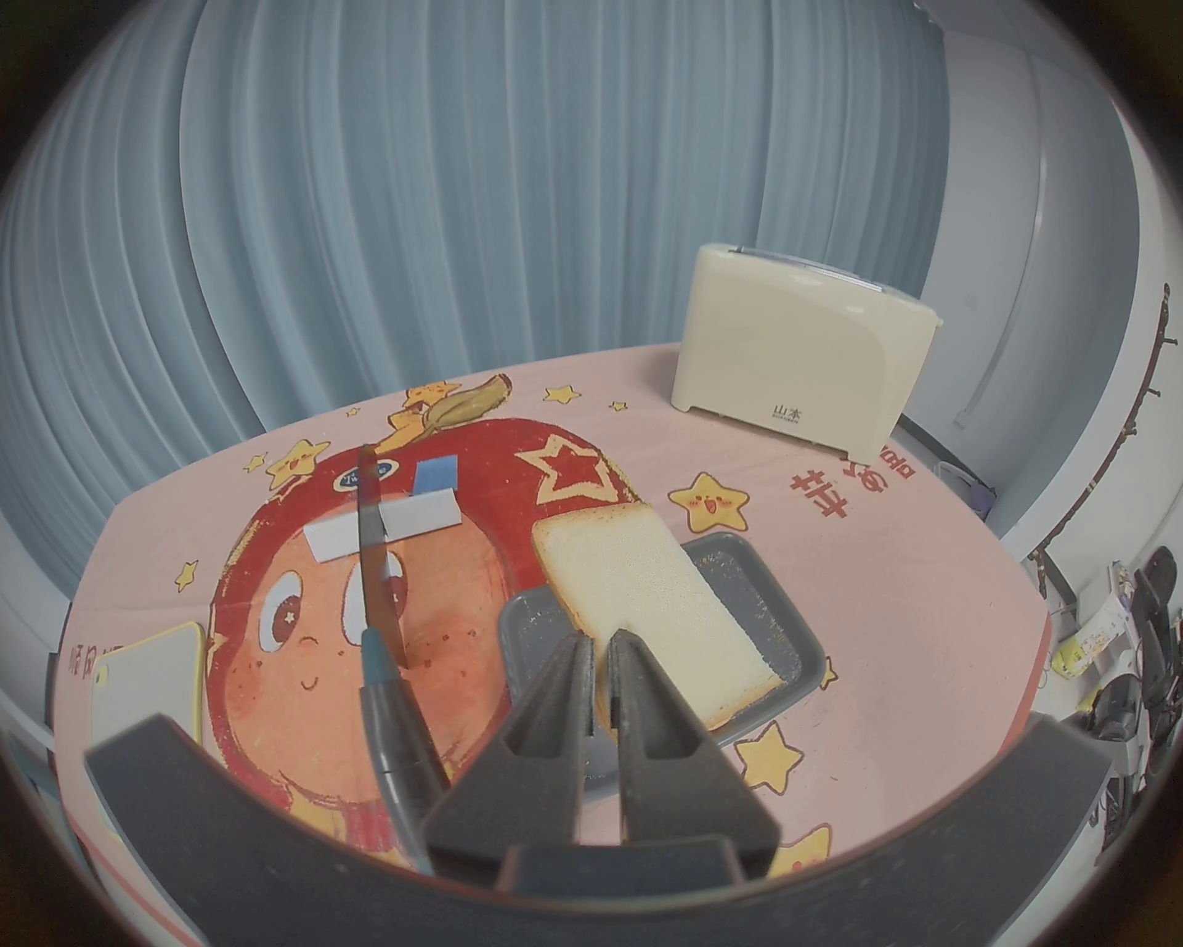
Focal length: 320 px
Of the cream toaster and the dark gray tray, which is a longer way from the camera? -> the cream toaster
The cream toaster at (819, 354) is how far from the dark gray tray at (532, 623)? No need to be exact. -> about 294 mm
